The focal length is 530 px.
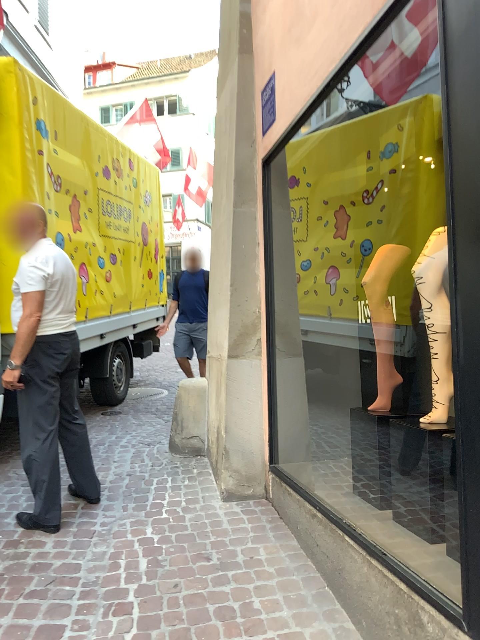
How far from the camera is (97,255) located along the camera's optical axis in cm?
486

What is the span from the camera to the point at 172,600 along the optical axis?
2.14 m

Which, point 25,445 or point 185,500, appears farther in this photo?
point 185,500

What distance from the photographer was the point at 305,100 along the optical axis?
92.0 inches

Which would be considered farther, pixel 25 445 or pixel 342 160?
pixel 342 160

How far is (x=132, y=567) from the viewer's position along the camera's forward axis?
7.81ft

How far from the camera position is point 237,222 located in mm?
3295

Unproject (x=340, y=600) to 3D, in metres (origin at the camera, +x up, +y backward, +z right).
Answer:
(-1.11, -2.08, 0.39)

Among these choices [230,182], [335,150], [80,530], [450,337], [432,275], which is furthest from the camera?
[230,182]

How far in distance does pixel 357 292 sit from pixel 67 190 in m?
2.51

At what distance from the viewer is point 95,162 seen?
493 centimetres

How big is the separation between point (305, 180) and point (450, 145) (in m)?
1.94

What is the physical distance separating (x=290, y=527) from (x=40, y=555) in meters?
1.21

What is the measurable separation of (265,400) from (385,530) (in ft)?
4.27

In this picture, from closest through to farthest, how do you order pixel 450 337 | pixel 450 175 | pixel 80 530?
1. pixel 450 175
2. pixel 450 337
3. pixel 80 530

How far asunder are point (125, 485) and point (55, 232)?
6.43 ft

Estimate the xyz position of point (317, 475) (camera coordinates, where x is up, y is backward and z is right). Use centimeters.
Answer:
(-79, -269, 39)

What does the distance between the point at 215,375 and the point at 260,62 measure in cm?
197

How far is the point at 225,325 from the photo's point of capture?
11.3 ft

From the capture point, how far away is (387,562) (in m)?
1.80

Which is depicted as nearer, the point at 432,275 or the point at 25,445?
the point at 432,275

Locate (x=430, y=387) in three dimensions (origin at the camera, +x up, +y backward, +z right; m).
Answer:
(-0.27, -2.03, 0.72)

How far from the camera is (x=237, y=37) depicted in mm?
3389
